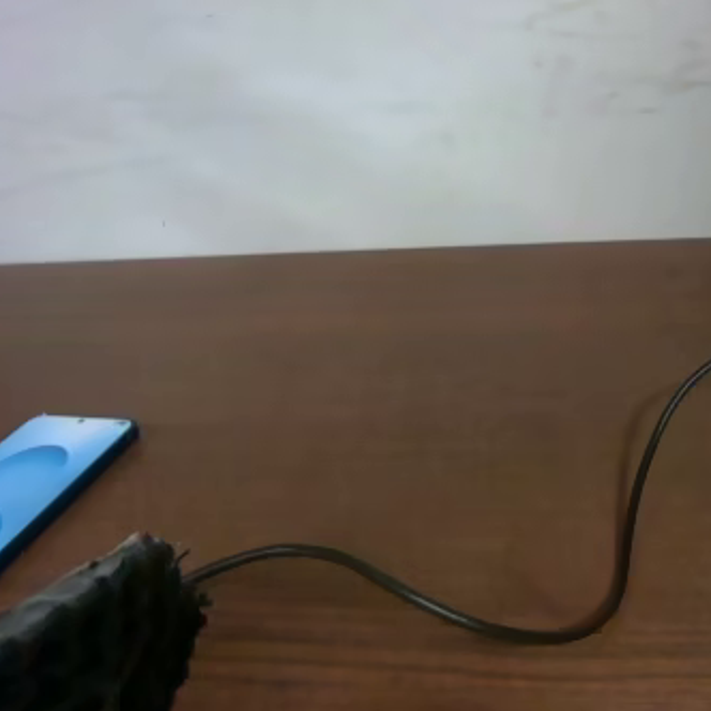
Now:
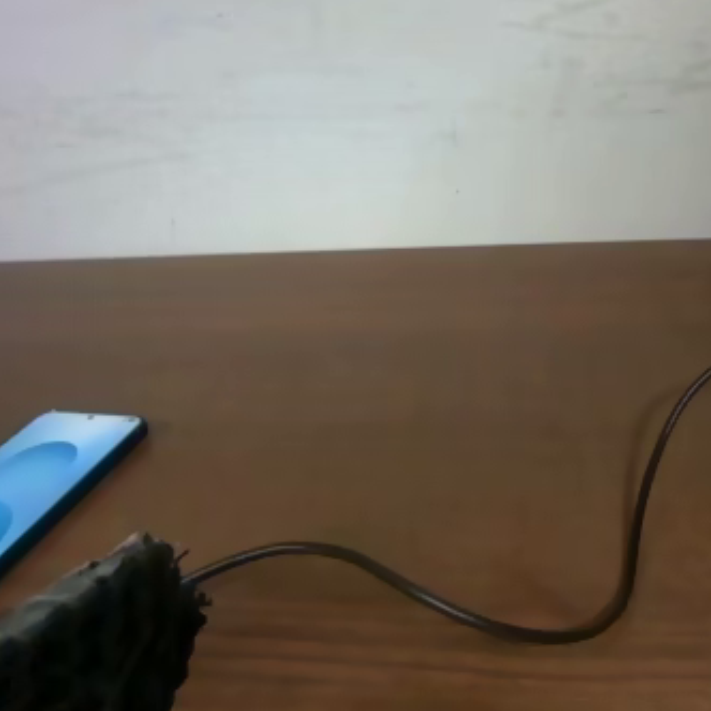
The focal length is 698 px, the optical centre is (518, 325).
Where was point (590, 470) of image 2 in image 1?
[582, 470]
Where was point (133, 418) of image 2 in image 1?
[124, 421]
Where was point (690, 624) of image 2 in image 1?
[683, 623]
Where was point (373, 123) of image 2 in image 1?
[364, 123]
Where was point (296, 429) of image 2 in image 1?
[288, 431]
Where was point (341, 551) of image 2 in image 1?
[334, 553]
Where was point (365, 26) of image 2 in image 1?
[355, 27]
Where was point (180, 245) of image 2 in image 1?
[171, 247]
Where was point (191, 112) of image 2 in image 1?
[181, 113]
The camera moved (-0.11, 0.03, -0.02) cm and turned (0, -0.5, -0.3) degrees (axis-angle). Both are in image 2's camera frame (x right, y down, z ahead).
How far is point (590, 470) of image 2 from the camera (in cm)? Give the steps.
Match in image 1: (582, 470)
Lens distortion: small
Corrected for the turn = (582, 470) rotated by (0, 0.5, 0.3) degrees = (587, 470)
Shift in x = 587 − 590 = -3 px, too small to triangulate
Depth by eye ≈ 36.0 cm
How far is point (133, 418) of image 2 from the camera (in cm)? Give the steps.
Match in image 1: (124, 421)
Lens distortion: small
Corrected for the turn = (124, 421) rotated by (0, 0.5, 0.3) degrees = (131, 418)
Shift in x = 131 − 133 = -2 px, too small to triangulate
Depth by eye ≈ 40.7 cm
